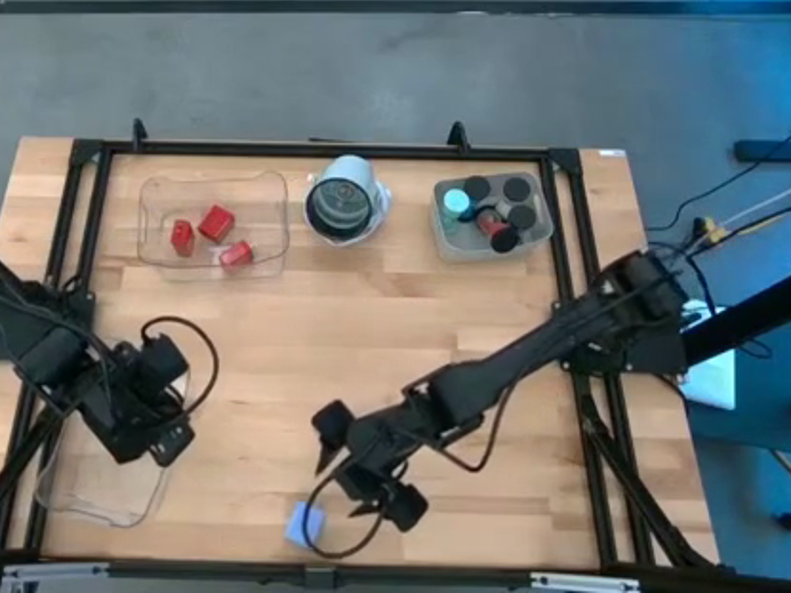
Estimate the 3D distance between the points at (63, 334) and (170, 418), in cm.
17.7
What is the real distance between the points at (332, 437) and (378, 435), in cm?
13.2
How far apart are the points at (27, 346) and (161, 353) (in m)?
0.170
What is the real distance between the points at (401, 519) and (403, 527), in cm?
1.0
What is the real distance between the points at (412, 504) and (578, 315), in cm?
33.1
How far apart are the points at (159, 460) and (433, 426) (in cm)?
32.4
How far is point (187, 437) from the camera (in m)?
0.715
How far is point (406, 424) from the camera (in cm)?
69.8
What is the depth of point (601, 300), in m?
0.655
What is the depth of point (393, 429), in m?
0.683
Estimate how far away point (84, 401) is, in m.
0.640
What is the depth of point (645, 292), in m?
0.671
